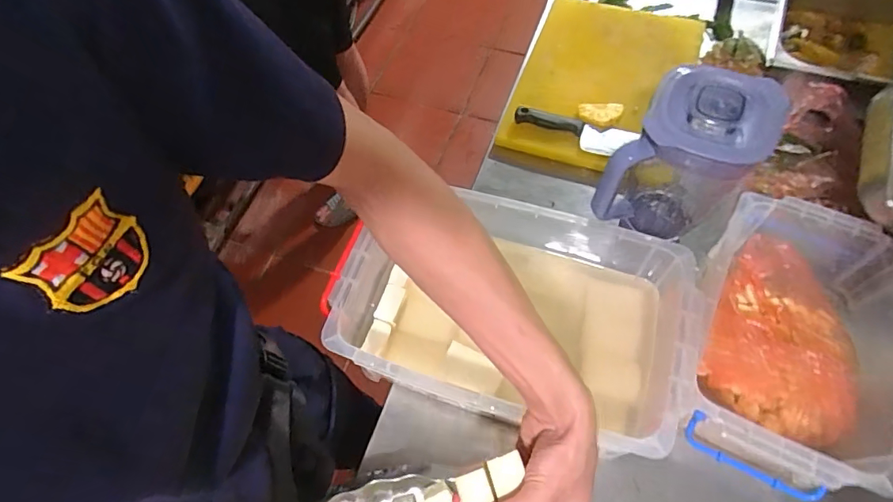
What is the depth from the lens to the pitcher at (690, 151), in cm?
63.4
